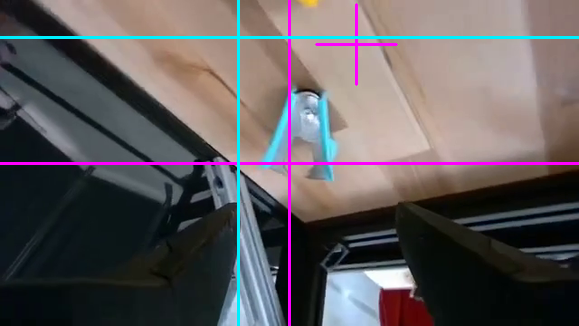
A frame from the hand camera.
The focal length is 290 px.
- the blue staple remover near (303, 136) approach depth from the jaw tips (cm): 6
